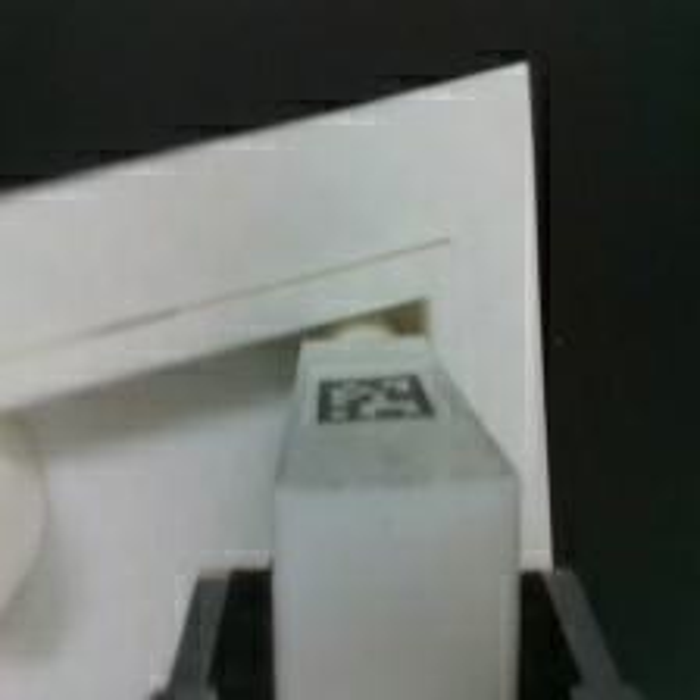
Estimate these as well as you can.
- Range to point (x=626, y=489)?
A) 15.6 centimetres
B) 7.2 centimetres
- A)
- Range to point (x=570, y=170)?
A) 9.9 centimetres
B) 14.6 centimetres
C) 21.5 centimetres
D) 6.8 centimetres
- B)
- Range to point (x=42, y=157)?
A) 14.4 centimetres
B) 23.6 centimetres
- A)
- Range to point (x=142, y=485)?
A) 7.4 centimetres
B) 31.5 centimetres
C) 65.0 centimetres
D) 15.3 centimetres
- D)
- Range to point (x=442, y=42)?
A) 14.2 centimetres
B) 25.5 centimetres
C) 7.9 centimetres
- A)
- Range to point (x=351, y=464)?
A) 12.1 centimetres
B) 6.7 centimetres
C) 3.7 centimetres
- B)
